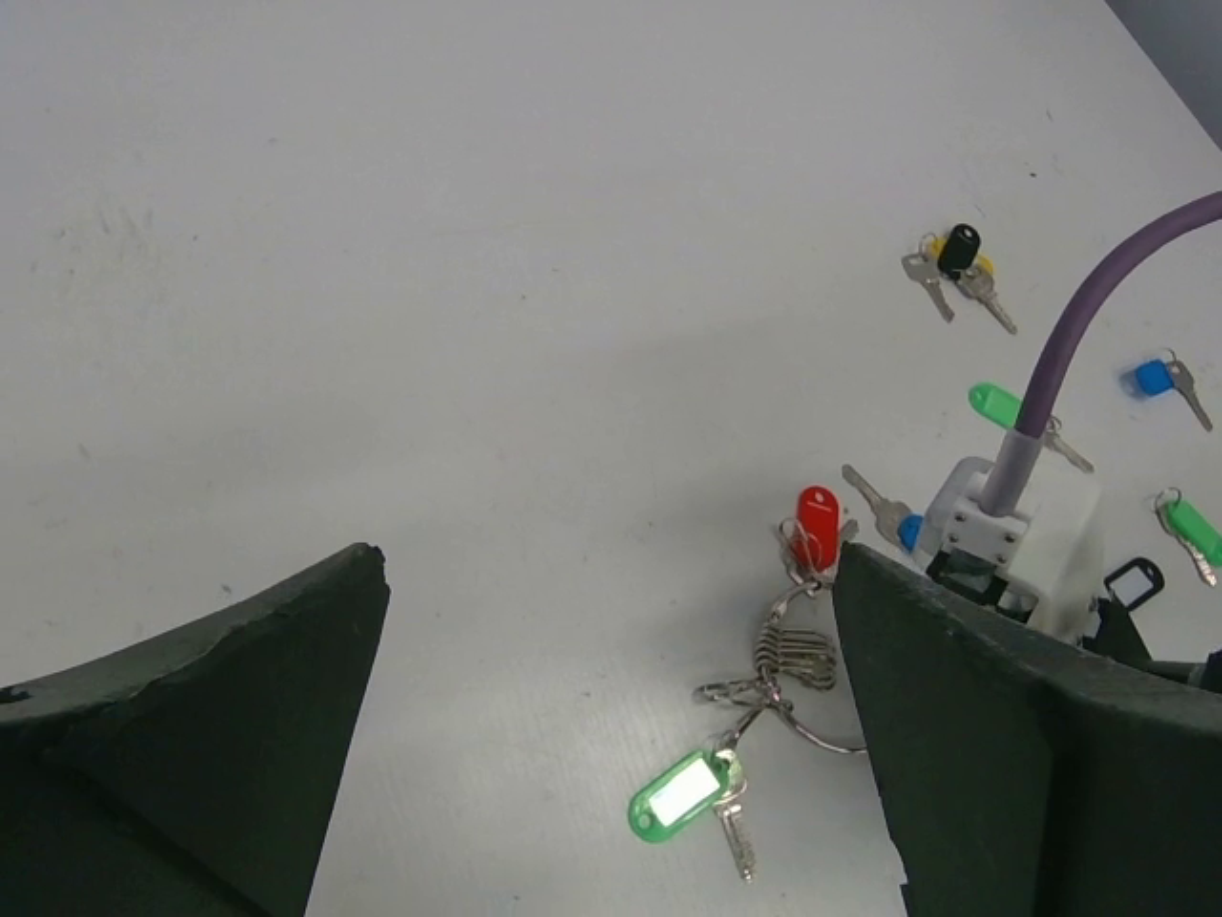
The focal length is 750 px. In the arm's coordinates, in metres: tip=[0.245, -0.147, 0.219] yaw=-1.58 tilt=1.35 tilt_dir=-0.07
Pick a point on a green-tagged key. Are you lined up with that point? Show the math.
Green-tagged key: pixel (694, 782)
Going straight down, the gripper lands at: (501, 707)
Gap right in the image ~ 0.085 m
Gap up in the image ~ -0.028 m
Image right, in the arm's axes = (cos(yaw), sin(yaw)) = (cos(-1.58), sin(-1.58)) = (-0.009, -1.000)
Image up, in the arm's axes = (-sin(yaw), cos(yaw)) = (1.000, -0.009)
Move = gap right * image right + gap up * image up = 0.085 * (-0.009, -1.000) + (-0.028) * (1.000, -0.009) = (-0.029, -0.085) m
New position = tip + move = (0.245, -0.147) + (-0.029, -0.085) = (0.216, -0.232) m
Length of the move = sqrt((-0.029)**2 + (-0.085)**2) = 0.090 m
Lined up (within 0.02 m)? 0.090 >= 0.02, so no
